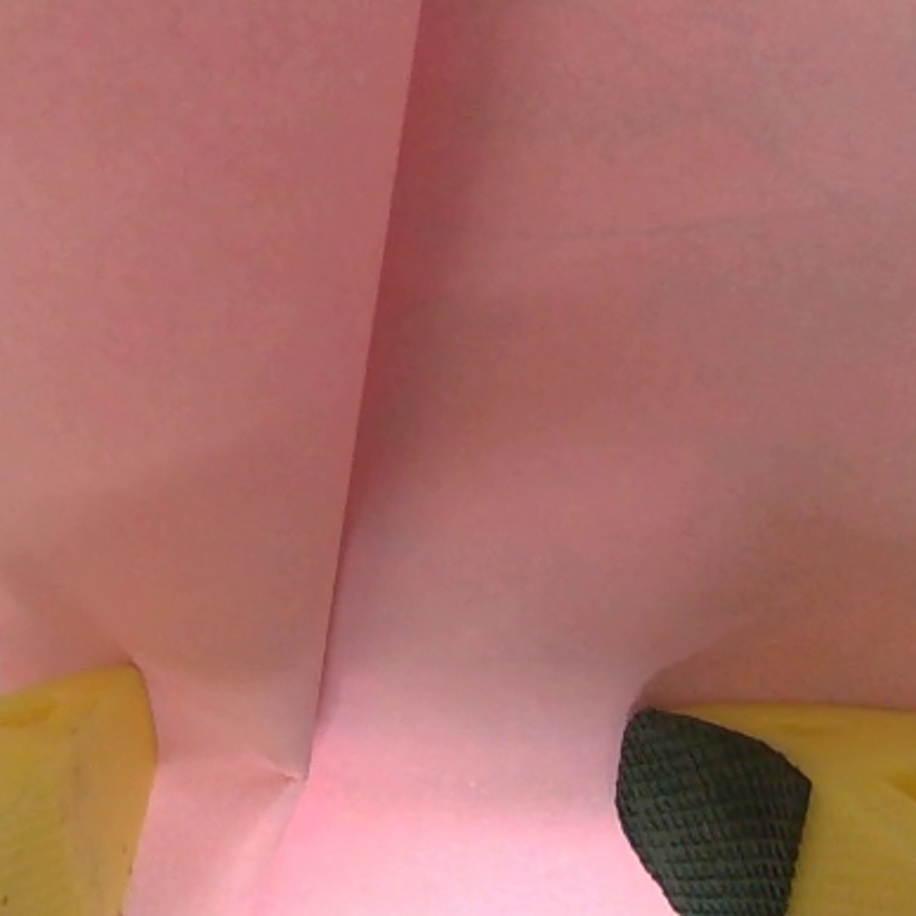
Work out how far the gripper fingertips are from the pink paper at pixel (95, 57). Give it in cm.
6.8cm
